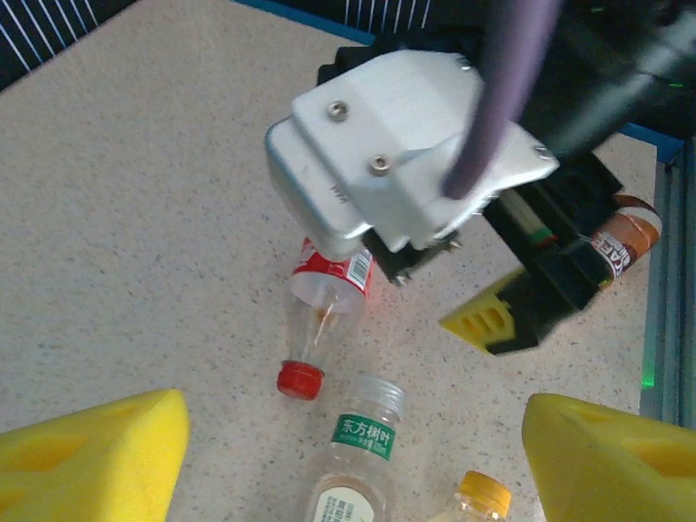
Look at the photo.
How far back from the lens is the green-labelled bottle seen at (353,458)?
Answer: The estimated depth of the green-labelled bottle seen at (353,458) from the camera is 0.259 metres.
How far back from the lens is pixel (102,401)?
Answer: The estimated depth of pixel (102,401) from the camera is 0.307 metres.
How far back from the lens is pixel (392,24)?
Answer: The estimated depth of pixel (392,24) from the camera is 0.572 metres.
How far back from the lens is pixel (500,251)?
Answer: The estimated depth of pixel (500,251) from the camera is 0.405 metres.
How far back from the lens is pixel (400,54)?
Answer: The estimated depth of pixel (400,54) from the camera is 0.132 metres.
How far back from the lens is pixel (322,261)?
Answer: The estimated depth of pixel (322,261) from the camera is 0.311 metres.
